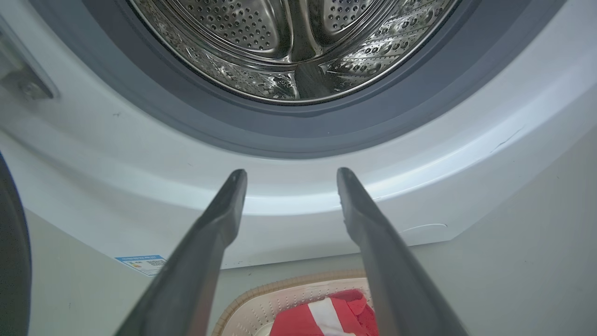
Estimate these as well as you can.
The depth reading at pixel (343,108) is 26 cm.
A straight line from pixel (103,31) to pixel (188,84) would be 8 cm long.
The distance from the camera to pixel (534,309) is 40 cm.
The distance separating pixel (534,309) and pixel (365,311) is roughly 35 cm.
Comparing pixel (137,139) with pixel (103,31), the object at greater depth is pixel (137,139).
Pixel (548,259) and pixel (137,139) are 76 cm apart.
